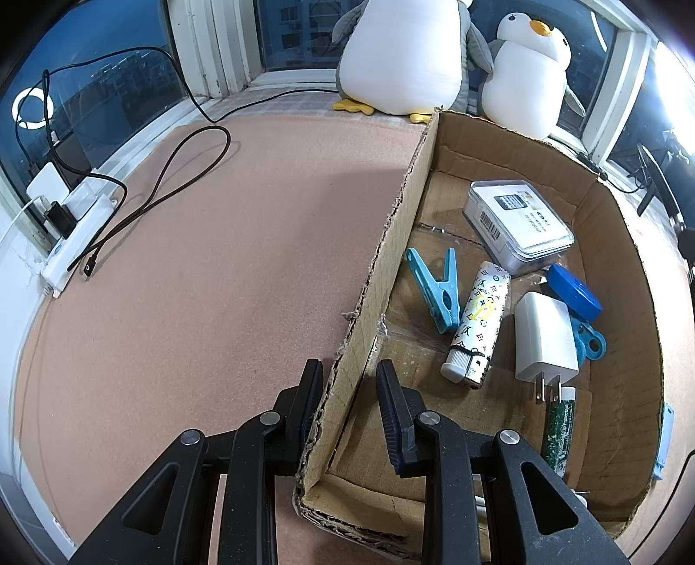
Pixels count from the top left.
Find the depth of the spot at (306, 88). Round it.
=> 35 centimetres
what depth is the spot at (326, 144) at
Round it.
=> 24 centimetres
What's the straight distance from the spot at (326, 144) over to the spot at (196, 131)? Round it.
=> 15 centimetres
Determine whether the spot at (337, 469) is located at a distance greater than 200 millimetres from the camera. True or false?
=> False
